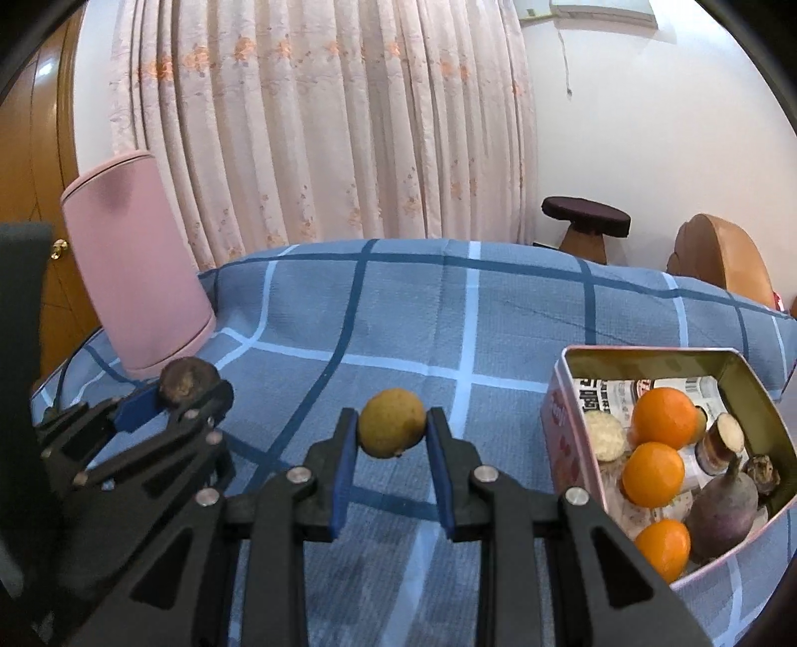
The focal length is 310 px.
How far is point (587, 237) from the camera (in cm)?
152.9
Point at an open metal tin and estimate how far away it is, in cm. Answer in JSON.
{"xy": [563, 398], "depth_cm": 14.4}
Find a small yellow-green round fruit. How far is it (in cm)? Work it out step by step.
Pixel: (392, 423)
Endpoints: (392, 388), (392, 458)
Span in the image = 458 - 388 = 70 px
Real span ≈ 2.6 cm
Distance from the camera = focal length * real span / span in the image = 310 * 2.6 / 70 = 11.5 cm
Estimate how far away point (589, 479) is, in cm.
9.9
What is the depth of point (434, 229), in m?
1.393
